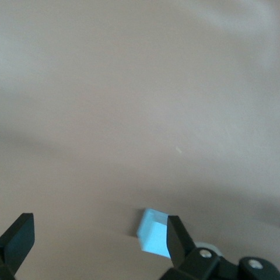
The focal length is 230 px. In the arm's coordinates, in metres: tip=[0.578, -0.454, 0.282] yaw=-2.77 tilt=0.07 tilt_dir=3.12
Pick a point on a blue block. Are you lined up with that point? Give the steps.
Blue block: pixel (154, 237)
Where the gripper would land: (100, 158)
Offset right in the picture ≈ 0.093 m
Offset up in the picture ≈ -0.140 m
Picture right, in the arm's axes = (cos(yaw), sin(yaw)) = (cos(-2.77), sin(-2.77)) = (-0.932, -0.363)
Picture up, in the arm's axes = (-sin(yaw), cos(yaw)) = (0.363, -0.932)
Move = offset right × picture right + offset up × picture up = 0.093 × (-0.932, -0.363) + (-0.140) × (0.363, -0.932) = (-0.137, 0.097) m
Goal = tip + move = (0.578, -0.454) + (-0.137, 0.097) = (0.441, -0.357) m
Distance to move = √((-0.137)² + 0.097²) = 0.168 m
Lined up (within 0.02 m)? 0.168 ≥ 0.02, so no
